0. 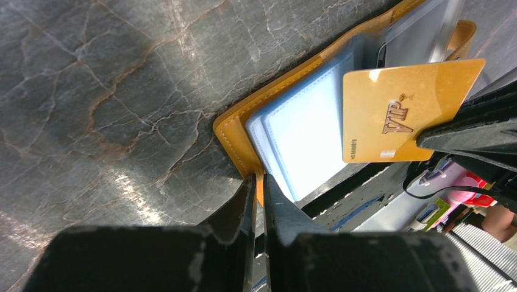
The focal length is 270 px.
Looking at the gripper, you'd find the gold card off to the right in this shot.
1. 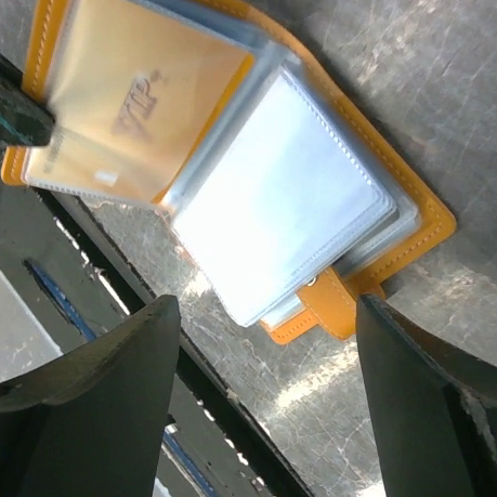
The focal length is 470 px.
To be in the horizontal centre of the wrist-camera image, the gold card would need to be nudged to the right.
